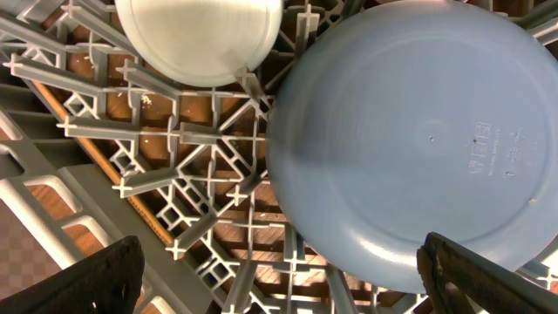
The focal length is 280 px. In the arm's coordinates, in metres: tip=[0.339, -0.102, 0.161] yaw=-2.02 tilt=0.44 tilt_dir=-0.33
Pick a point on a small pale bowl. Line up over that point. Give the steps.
Small pale bowl: at (200, 35)
Where the gripper would land: (284, 211)
Gap right in the picture: about -0.052 m
Gap up in the picture: about 0.110 m
Picture right, in the arm's axes = (cos(yaw), sin(yaw)) = (cos(-2.02), sin(-2.02)) = (-0.434, -0.901)
Picture up, in the arm's axes = (-sin(yaw), cos(yaw)) = (0.901, -0.434)
Move = gap right * picture right + gap up * picture up = -0.052 * (-0.434, -0.901) + 0.110 * (0.901, -0.434) = (0.122, -0.001) m
Target = tip + move = (0.339, -0.102) + (0.122, -0.001) = (0.461, -0.103) m
Distance to move = sqrt(0.122^2 + (-0.001)^2) = 0.122 m
Lined up before the move (within 0.02 m)? 0.122 >= 0.02, so no
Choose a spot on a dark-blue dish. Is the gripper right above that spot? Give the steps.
Dark-blue dish: at (418, 139)
Where the gripper would land: (284, 211)
Gap right in the picture: about 0.075 m
Gap up in the picture: about 0.045 m
Picture right, in the arm's axes = (cos(yaw), sin(yaw)) = (cos(-2.02), sin(-2.02)) = (-0.434, -0.901)
Picture up, in the arm's axes = (-sin(yaw), cos(yaw)) = (0.901, -0.434)
Move = gap right * picture right + gap up * picture up = 0.075 * (-0.434, -0.901) + 0.045 * (0.901, -0.434) = (0.008, -0.087) m
Target = tip + move = (0.339, -0.102) + (0.008, -0.087) = (0.347, -0.189) m
Distance to move = sqrt(0.008^2 + (-0.087)^2) = 0.087 m
Lined up (within 0.02 m)? 0.087 >= 0.02, so no
